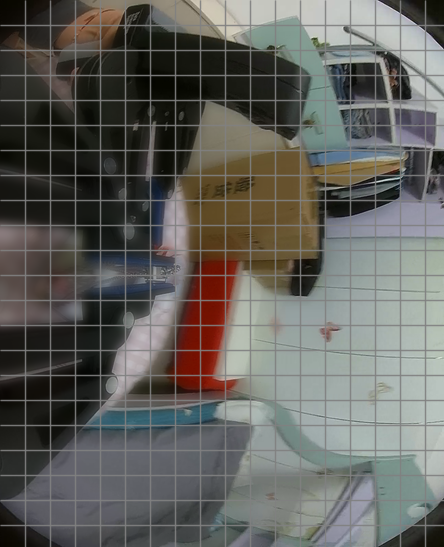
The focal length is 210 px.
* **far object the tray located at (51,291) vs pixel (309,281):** pixel (309,281)
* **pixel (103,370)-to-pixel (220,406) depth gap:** 0.878 metres
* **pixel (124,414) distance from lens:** 0.533 metres
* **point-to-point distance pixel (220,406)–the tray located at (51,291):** 1.029 metres
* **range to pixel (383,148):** 0.713 metres
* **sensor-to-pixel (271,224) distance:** 0.760 metres
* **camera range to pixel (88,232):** 0.064 metres
